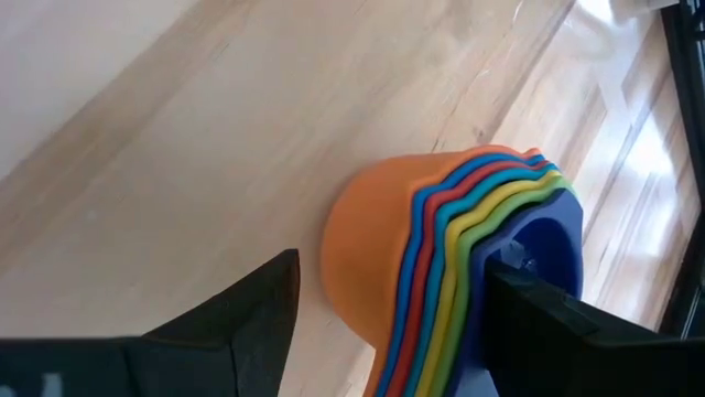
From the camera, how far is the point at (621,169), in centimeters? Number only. 30.3
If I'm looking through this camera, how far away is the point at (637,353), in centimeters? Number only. 4.9
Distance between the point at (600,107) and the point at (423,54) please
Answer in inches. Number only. 7.4
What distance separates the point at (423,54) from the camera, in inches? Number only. 6.4
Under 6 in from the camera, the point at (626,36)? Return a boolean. false
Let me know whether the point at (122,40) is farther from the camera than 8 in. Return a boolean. false
